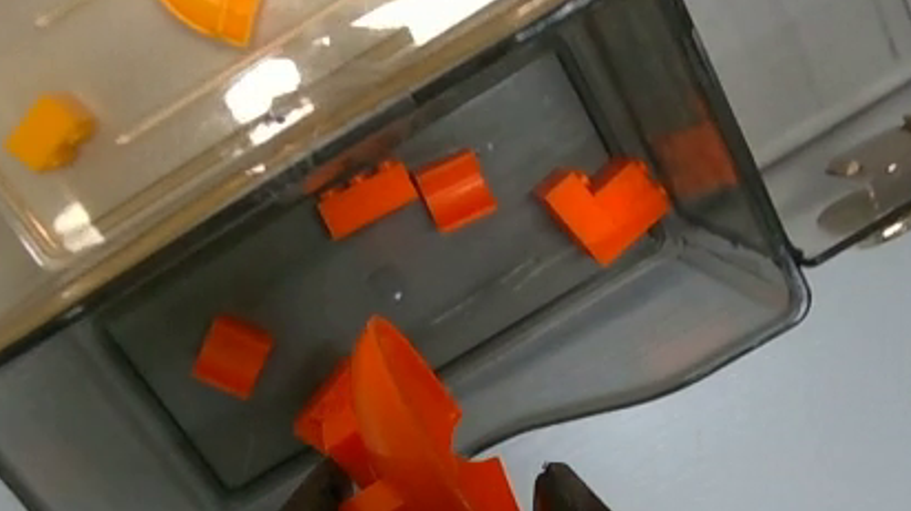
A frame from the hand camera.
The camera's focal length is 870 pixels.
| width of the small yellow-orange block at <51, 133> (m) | 0.014 |
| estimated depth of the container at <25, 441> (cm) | 17.9 |
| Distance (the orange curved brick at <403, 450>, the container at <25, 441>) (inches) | 3.9 |
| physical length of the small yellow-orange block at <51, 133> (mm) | 20 |
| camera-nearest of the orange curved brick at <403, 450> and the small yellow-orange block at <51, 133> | orange curved brick |
